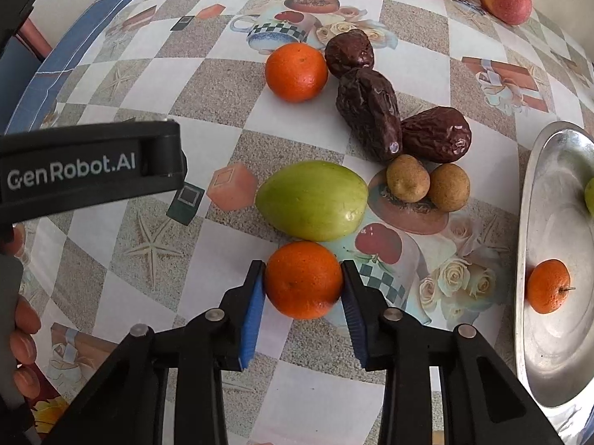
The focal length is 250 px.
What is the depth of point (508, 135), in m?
0.142
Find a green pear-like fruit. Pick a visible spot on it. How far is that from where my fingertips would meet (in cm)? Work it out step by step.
Where the fingertips would meet: at (302, 272), depth ≈ 12.9 cm
Green pear-like fruit: at (313, 201), depth ≈ 10.6 cm
Ahead = object depth - fingertip depth = 10.6 - 12.9 = -2.3 cm
Right of the fingertips ≈ 0.5 cm
Down from the fingertips ≈ -3.7 cm
Straight-line distance = √(ahead² + right² + down²) = √((-2.3)² + 0.5² + (-3.7)²) = 4.4 cm
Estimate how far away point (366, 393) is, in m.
0.109
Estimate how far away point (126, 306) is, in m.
0.130
